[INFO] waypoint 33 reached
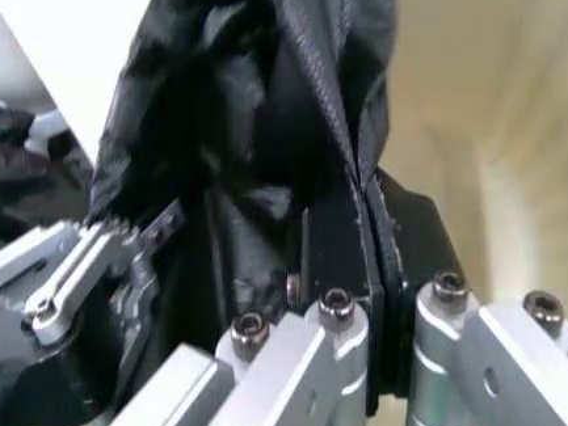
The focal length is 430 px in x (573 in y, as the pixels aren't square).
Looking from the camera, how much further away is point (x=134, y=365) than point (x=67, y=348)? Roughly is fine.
Around 1in deeper.
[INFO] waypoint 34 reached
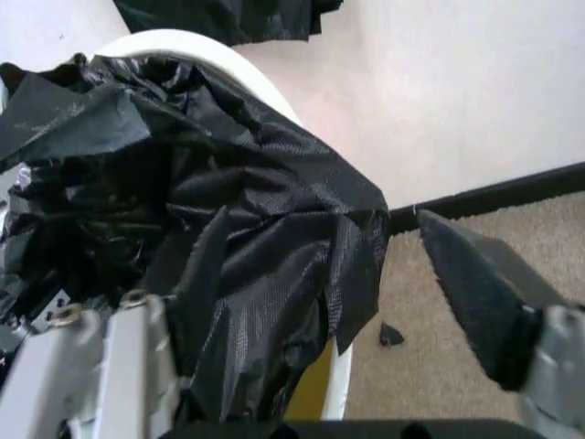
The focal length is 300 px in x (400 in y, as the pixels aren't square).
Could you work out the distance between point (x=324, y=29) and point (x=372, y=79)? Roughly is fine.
I'd say 4in.
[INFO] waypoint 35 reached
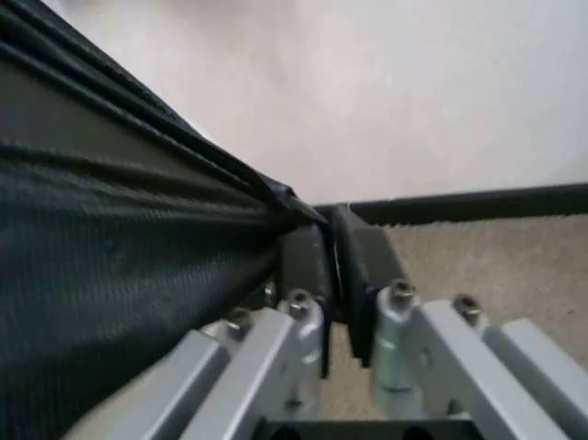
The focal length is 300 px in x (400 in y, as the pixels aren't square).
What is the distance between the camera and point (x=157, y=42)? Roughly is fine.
Roughly 16in.
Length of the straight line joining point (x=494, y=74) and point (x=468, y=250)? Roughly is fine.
Somewhere around 9in.
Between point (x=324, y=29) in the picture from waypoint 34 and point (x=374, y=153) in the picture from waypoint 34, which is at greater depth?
Point (x=374, y=153) in the picture from waypoint 34 lies farther out.
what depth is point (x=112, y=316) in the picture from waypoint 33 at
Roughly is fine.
Somewhere near 6in.
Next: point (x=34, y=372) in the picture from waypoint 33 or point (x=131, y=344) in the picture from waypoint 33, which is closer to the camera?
Pretty sure it's point (x=34, y=372) in the picture from waypoint 33.
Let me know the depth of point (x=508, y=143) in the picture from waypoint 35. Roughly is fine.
Roughly 18in from the viewpoint.
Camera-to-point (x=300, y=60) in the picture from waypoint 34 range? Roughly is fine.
Somewhere near 18in.
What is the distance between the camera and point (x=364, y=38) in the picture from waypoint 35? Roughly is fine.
Looks like 15in.
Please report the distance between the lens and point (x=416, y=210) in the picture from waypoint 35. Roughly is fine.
Maybe 22in.
